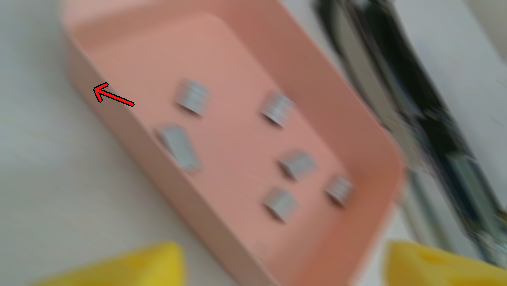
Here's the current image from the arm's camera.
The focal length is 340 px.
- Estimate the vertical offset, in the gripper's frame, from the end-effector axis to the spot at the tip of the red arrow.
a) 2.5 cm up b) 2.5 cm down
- a
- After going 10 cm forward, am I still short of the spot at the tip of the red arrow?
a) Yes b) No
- b
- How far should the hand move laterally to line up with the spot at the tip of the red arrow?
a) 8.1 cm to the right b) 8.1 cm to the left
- b
